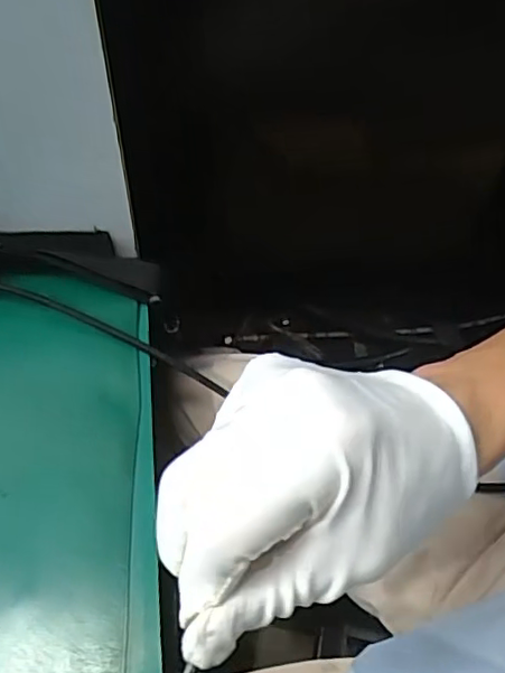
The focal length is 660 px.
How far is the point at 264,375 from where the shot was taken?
0.792ft

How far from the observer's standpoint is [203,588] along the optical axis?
0.200 meters

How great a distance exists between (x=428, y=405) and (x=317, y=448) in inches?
2.32

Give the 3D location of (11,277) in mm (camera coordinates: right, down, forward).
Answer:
(-166, -37, 462)

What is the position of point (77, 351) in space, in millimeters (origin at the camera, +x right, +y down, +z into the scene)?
(-121, 13, 458)

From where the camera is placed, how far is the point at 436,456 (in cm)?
21.8

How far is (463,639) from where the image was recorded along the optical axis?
333mm

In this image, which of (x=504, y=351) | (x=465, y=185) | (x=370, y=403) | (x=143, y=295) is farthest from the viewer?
(x=465, y=185)

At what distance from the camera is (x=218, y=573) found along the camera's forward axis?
0.192 meters

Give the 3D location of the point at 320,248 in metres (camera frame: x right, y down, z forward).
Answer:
(0.101, -0.124, 1.019)

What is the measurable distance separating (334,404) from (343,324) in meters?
0.929

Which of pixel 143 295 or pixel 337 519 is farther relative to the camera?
pixel 143 295

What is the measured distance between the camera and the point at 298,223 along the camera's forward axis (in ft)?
3.177

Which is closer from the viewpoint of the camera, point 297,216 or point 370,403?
point 370,403

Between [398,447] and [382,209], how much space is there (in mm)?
785

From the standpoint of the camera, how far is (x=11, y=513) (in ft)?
1.285

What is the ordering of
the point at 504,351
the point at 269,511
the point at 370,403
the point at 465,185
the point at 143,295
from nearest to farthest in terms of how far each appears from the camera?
1. the point at 269,511
2. the point at 370,403
3. the point at 504,351
4. the point at 143,295
5. the point at 465,185

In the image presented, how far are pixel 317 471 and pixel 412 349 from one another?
3.205 ft

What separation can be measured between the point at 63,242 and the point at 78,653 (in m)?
0.270

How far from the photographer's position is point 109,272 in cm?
47.3

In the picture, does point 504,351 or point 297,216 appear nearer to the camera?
point 504,351

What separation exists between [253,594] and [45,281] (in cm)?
32.5

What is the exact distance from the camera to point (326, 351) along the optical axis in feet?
3.719
